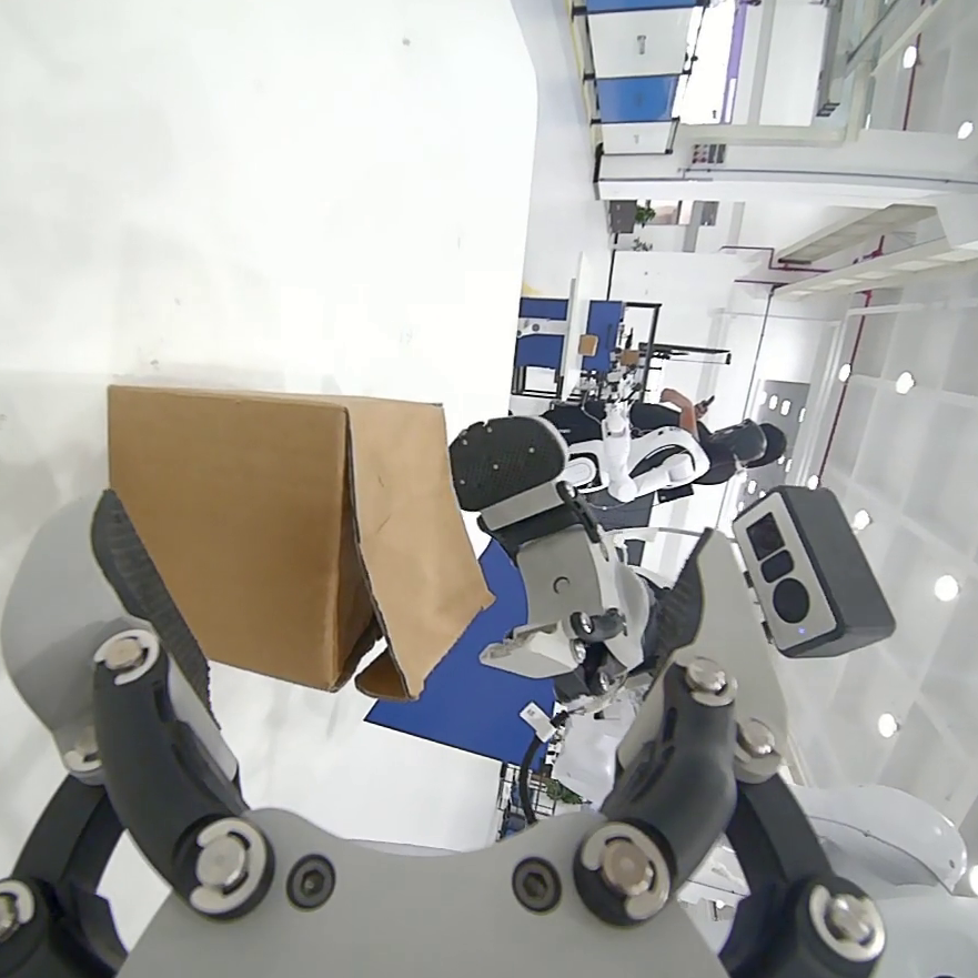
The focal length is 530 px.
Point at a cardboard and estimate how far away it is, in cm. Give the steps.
Position in the image: (300, 525)
Opposite edges: (289, 681), (306, 395)
Apparent size = sqrt((306 - 289)**2 + (681 - 395)**2) = 287 px
Real size ~ 8.2 cm
Distance from the camera = focal length * real size / apparent size = 530 * 8.2 / 287 = 15.1 cm
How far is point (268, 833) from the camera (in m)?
0.064
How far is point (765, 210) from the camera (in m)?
5.745
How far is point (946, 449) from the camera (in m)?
4.720
